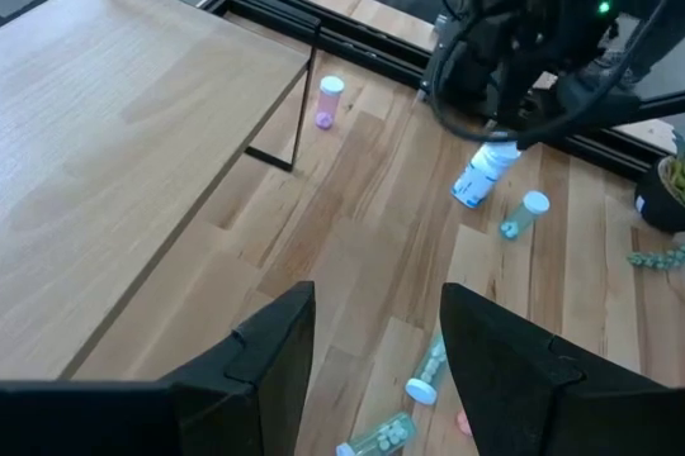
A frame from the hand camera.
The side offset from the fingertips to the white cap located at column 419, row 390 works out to 5 cm to the right.
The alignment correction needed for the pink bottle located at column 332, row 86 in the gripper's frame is 3 cm to the left and 5 cm up.
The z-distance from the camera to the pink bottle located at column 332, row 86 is 47 cm.
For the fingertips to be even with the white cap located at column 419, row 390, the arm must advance 18 cm.
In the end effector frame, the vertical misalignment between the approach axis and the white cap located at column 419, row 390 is 19 cm down.
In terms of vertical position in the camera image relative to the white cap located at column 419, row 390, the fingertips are further up.
